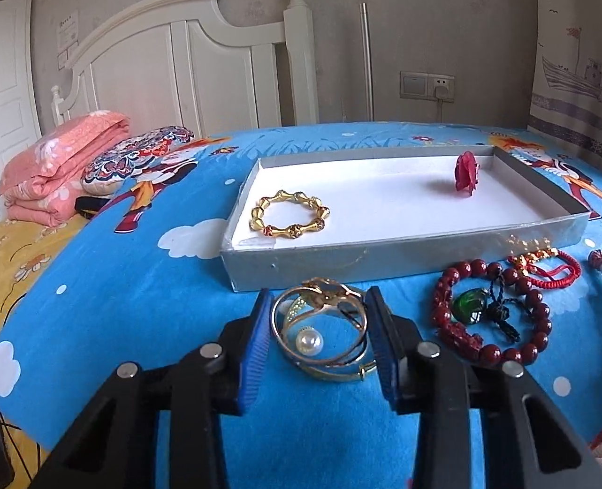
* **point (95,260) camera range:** 231 mm.
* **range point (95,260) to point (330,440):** 256 mm.
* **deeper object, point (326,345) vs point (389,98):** Point (389,98).
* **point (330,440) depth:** 102 mm.
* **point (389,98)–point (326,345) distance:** 861 mm.
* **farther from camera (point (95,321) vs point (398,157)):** Point (398,157).
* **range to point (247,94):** 854 mm.
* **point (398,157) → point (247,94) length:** 742 mm.
